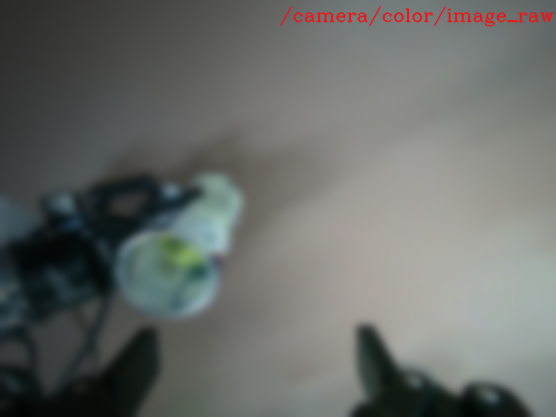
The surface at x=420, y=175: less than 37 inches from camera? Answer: Yes
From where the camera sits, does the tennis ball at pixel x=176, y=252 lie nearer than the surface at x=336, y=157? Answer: Yes
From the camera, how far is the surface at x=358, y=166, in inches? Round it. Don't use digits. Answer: Seventeen inches
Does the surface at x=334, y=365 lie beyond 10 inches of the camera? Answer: Yes
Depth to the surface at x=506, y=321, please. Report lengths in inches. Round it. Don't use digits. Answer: Twenty-one inches
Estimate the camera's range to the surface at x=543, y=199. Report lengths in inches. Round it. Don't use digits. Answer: Eighteen inches
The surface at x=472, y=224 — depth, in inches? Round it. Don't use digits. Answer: Eighteen inches
